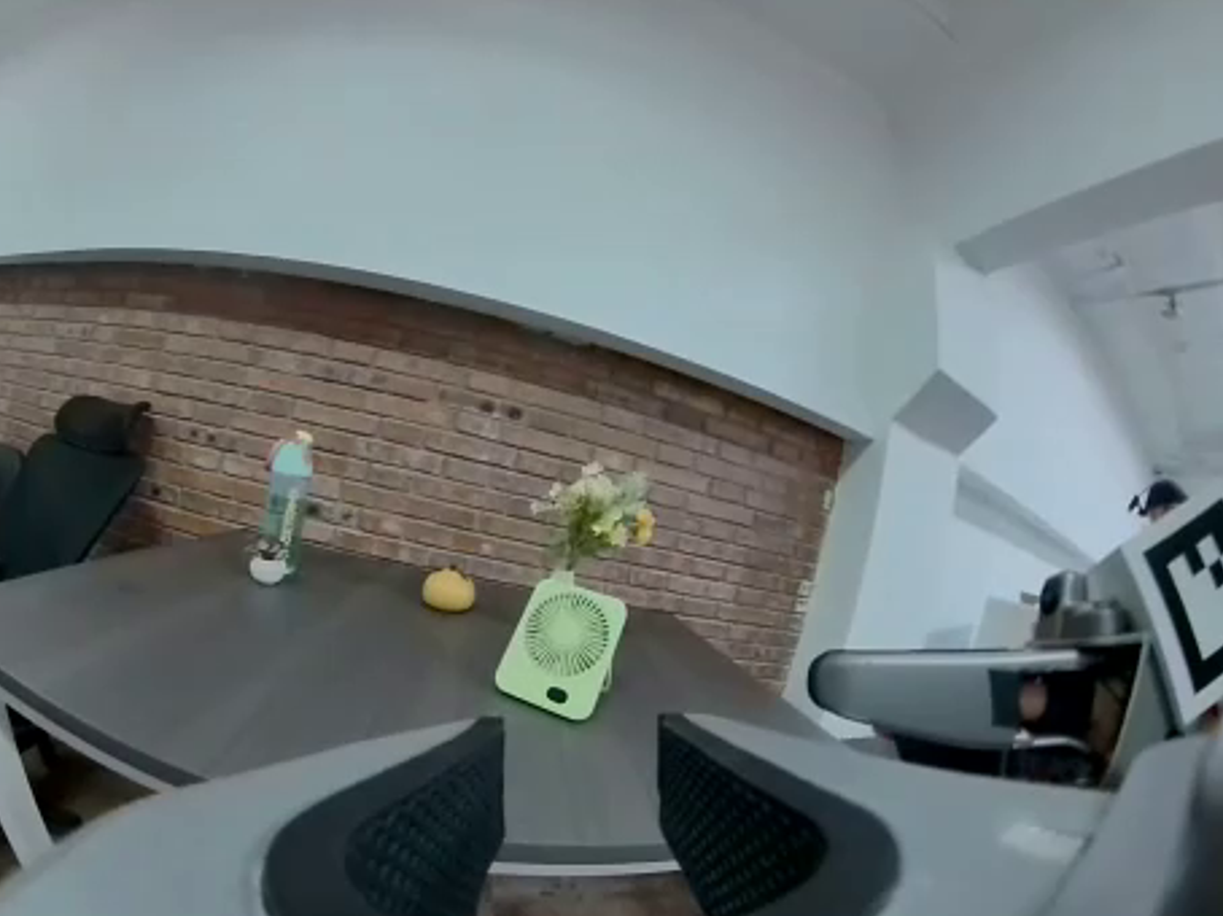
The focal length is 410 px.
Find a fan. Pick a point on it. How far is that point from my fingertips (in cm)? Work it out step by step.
Where the fingertips would meet: at (628, 706), depth ≈ 11.0 cm
Fan: at (558, 656), depth ≈ 50.8 cm
Ahead = object depth − fingertip depth = 50.8 − 11.0 = 39.8 cm
Right of the fingertips ≈ -6.2 cm
Down from the fingertips ≈ 12.3 cm
Straight-line distance = √(ahead² + right² + down²) = √(39.8² + (-6.2)² + 12.3²) = 42.1 cm
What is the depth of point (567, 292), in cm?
90.3
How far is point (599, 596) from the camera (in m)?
0.547
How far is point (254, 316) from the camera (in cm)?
83.4
